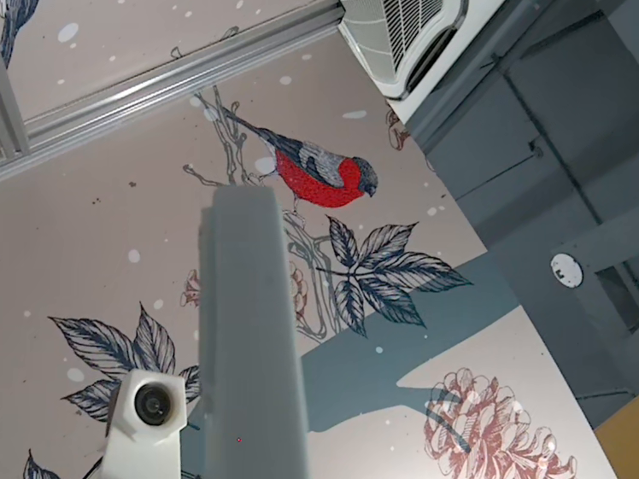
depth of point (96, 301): 708 millimetres
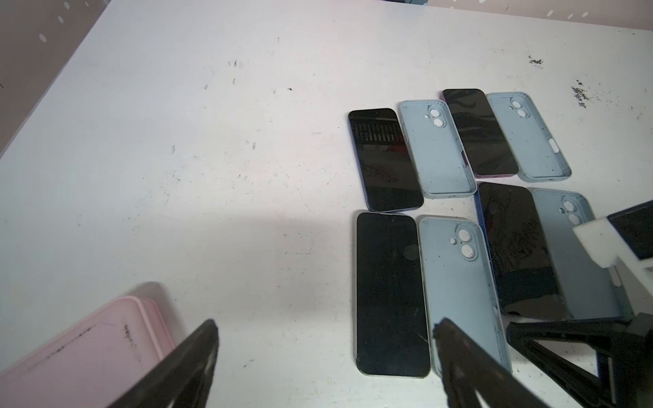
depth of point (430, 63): 400 millimetres
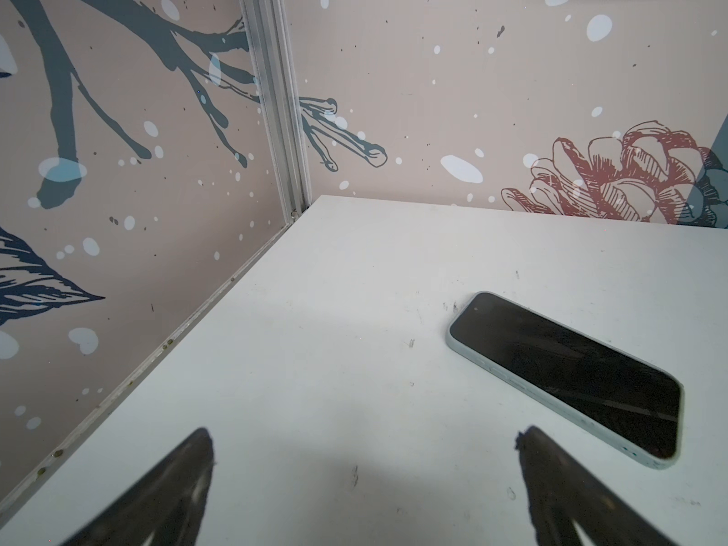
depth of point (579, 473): 73 millimetres
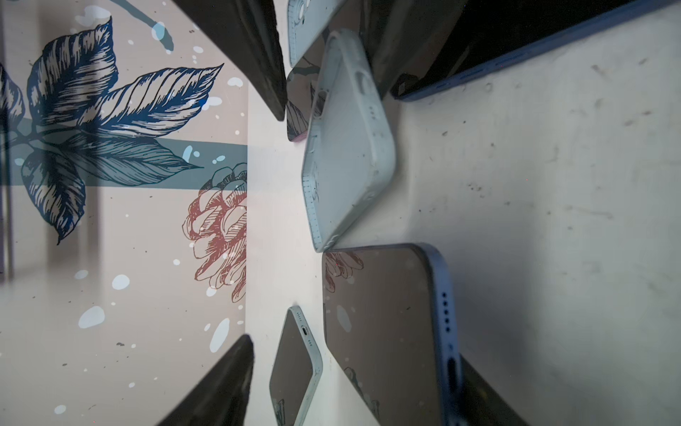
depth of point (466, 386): 69 millimetres
